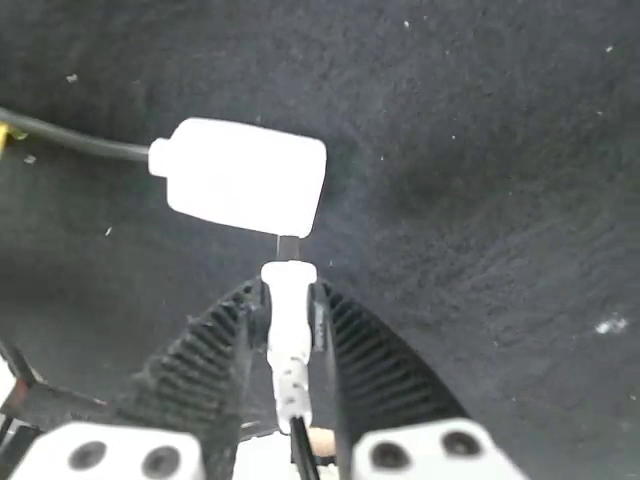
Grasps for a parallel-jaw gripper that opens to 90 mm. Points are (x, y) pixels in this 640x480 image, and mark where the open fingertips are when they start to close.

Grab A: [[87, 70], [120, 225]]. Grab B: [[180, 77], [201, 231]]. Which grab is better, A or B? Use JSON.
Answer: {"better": "B", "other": "misses"}

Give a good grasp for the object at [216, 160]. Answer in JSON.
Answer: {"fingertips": [[234, 231], [243, 95]]}

